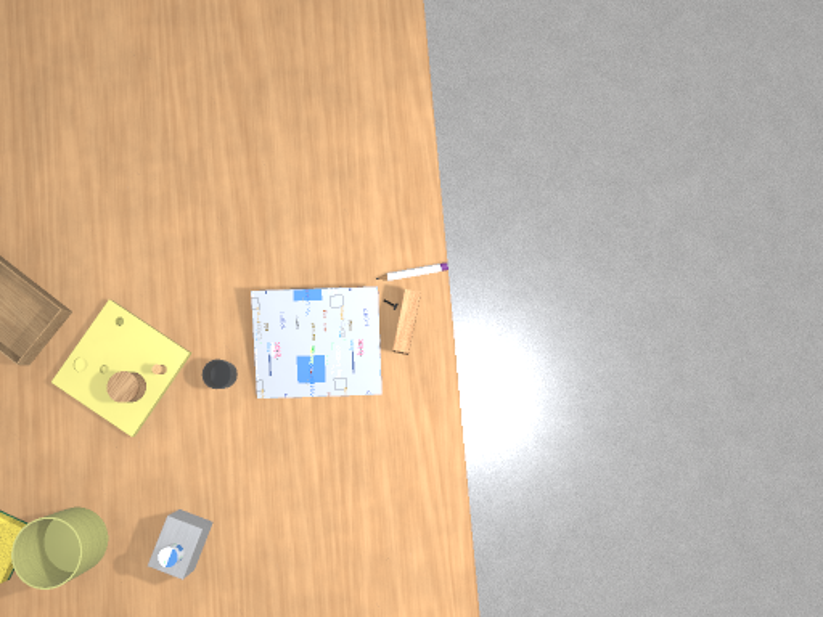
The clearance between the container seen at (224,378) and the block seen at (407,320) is 20.3 cm.
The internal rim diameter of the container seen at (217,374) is 3.5 cm.
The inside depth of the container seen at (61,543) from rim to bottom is 7.3 cm.
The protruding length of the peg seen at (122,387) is 2.9 cm.
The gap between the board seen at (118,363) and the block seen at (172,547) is 11.0 cm.
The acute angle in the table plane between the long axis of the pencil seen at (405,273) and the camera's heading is 79°.
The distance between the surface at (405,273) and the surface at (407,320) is 7.8 cm.
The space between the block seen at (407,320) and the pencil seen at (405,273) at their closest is 2.1 cm.
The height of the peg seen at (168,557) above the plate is 2.4 cm.
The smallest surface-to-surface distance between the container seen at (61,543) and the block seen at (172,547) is 6.9 cm.
